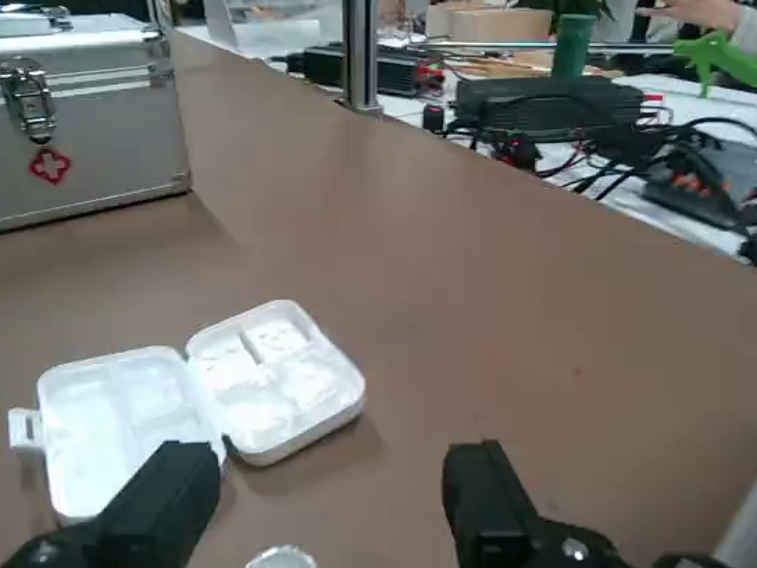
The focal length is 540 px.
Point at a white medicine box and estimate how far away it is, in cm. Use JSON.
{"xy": [196, 403], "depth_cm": 28.9}
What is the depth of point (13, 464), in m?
0.270
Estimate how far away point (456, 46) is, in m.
1.219
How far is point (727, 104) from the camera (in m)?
0.892
